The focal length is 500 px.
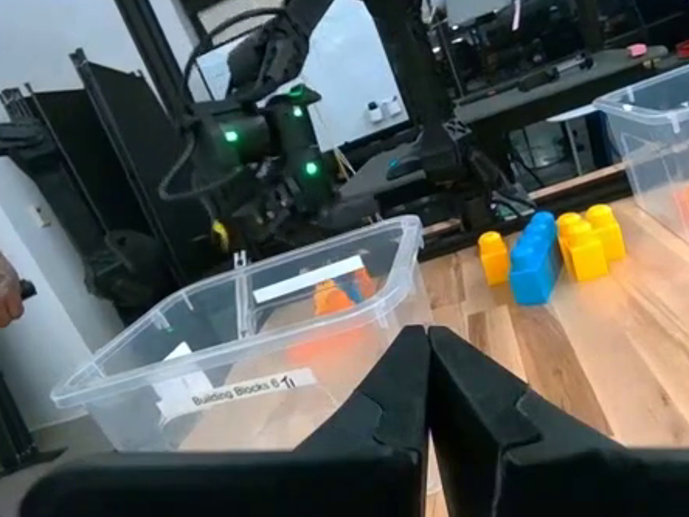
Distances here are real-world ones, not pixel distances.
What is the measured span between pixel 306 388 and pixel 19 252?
2423 mm

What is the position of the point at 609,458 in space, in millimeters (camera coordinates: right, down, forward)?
(19, 15, 35)

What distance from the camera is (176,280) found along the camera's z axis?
8.757ft

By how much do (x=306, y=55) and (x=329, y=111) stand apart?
3.154 meters

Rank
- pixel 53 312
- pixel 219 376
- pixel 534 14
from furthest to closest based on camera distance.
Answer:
pixel 534 14
pixel 53 312
pixel 219 376

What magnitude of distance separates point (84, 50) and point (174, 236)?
1.231m

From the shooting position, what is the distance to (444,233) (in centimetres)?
81.7

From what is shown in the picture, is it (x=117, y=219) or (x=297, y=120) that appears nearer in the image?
(x=297, y=120)

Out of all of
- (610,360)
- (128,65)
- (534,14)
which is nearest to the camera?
(610,360)

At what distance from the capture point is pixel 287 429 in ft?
1.064

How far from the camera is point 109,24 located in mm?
3129

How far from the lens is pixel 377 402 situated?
70mm

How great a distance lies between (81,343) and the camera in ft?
7.881

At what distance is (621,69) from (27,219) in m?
2.373

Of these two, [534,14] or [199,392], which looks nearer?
[199,392]

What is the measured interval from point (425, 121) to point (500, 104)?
1.650 feet

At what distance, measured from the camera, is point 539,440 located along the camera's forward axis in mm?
58

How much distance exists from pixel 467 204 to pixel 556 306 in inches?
11.01

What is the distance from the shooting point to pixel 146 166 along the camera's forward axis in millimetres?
2699

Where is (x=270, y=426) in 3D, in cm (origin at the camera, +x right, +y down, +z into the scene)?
(-4.7, 10.7, 32.7)

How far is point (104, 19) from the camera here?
3.103 metres

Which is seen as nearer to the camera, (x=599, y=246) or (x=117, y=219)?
(x=599, y=246)

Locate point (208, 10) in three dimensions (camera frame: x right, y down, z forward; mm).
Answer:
(-1023, -1885, 3900)
